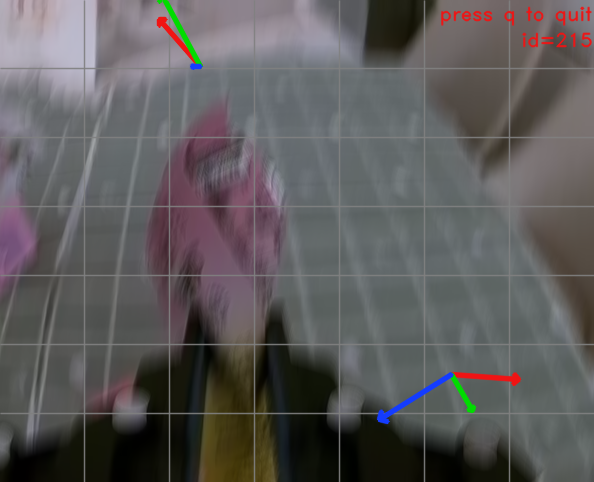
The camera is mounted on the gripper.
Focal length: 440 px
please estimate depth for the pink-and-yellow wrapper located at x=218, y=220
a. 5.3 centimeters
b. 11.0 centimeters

b.

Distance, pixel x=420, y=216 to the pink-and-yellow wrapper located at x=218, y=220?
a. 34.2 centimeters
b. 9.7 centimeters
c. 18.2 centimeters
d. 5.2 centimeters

a.

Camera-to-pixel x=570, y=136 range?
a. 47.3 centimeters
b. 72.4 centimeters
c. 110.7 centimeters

b.

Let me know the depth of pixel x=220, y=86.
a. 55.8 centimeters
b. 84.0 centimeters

a.

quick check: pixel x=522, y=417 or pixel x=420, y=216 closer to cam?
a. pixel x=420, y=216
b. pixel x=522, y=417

b.

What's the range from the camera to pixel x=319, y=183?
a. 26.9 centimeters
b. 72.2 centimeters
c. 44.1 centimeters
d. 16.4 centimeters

c.

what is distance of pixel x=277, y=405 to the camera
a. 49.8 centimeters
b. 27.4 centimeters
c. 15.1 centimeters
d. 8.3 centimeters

d.

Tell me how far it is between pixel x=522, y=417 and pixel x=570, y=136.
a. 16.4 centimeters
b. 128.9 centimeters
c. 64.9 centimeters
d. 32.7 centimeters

c.

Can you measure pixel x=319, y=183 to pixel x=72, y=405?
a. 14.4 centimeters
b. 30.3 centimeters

b.

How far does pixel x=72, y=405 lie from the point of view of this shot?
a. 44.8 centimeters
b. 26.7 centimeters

b.

